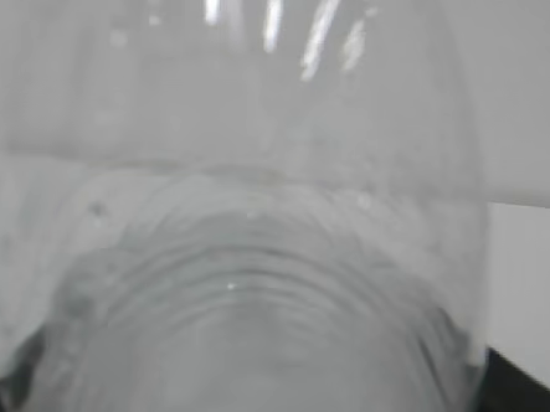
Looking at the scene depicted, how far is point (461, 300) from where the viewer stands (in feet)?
1.220

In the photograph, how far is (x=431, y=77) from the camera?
0.418 m

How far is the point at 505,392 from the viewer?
85 millimetres

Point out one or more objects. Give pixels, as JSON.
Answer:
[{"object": "clear ribbed bottle", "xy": [241, 284]}]

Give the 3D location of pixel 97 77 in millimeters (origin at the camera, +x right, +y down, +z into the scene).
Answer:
(-122, -88, 413)

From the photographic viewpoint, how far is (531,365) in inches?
13.31

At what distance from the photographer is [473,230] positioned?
1.391ft

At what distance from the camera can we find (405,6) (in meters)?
0.400

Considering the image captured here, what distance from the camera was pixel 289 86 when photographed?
1.349 feet

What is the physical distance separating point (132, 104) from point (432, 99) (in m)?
0.206

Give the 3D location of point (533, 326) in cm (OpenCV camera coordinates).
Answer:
(14.8, 6.9, 36.1)

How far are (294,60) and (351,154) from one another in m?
0.075

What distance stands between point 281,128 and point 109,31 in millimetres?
134

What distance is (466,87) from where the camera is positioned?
426mm

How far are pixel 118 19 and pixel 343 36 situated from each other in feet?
0.500
